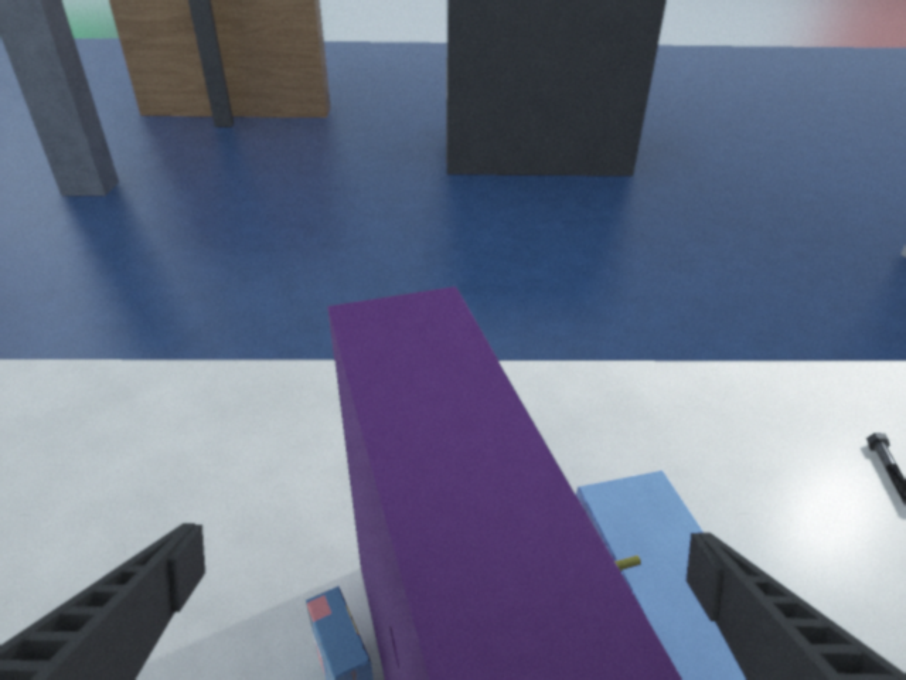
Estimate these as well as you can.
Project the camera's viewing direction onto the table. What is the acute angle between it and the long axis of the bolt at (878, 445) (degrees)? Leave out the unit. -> 7
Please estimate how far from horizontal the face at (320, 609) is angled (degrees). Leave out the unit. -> 1
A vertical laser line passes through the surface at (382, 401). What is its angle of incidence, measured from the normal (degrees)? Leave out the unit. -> 0
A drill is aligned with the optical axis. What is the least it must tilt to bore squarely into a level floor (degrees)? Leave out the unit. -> 53
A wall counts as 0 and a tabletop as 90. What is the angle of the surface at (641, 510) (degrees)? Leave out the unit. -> 90
